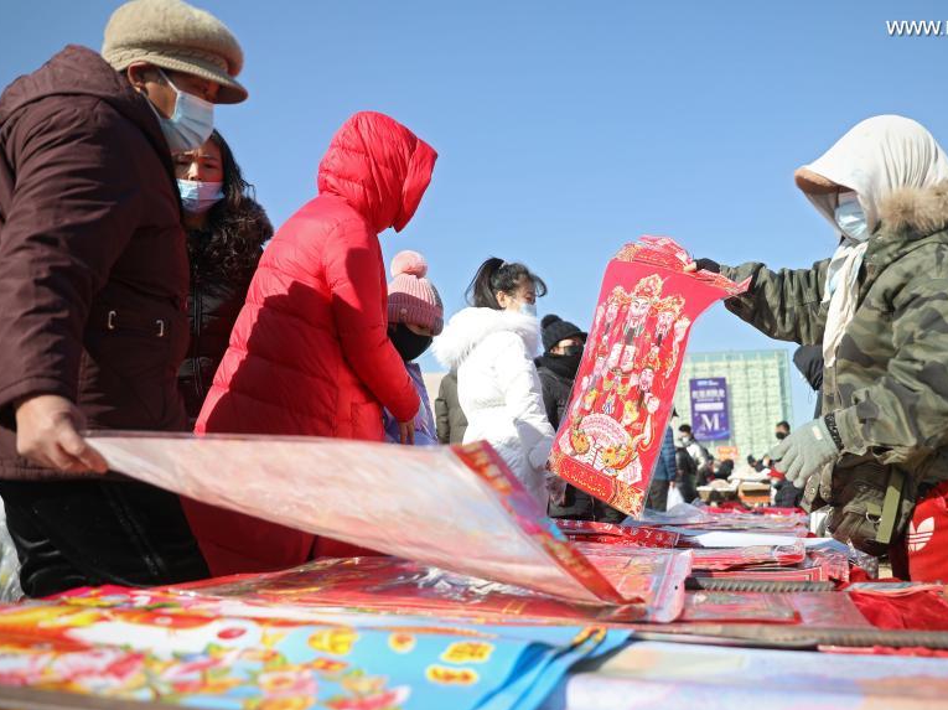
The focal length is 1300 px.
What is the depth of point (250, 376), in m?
2.861
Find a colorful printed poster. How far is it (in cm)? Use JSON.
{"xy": [377, 499], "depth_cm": 196.9}
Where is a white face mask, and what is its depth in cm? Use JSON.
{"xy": [186, 120], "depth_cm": 246.8}
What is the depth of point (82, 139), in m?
2.203
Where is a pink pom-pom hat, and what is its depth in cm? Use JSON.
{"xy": [413, 294], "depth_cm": 388.9}
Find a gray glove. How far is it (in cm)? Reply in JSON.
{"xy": [804, 451], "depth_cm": 269.0}
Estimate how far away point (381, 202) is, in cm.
315.3
